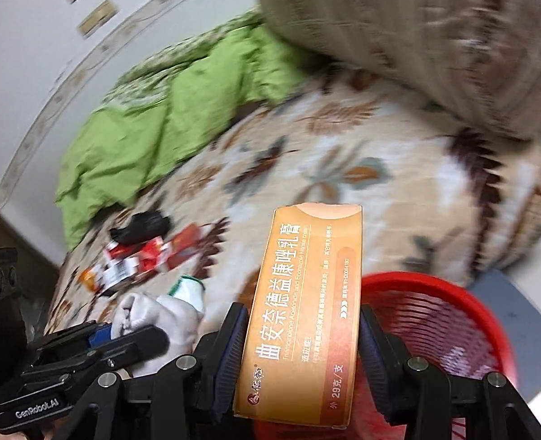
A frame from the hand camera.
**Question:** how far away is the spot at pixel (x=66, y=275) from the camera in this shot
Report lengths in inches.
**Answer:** about 33 in

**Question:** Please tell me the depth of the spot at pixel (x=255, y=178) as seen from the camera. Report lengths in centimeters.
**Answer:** about 48 cm

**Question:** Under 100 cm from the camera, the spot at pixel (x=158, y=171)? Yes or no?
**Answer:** yes

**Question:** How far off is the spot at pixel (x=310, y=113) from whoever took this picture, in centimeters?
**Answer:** about 55 cm

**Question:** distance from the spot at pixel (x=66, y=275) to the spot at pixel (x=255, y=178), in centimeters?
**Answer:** about 88 cm

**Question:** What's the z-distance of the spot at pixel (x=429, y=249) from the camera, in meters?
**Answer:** about 0.24 m

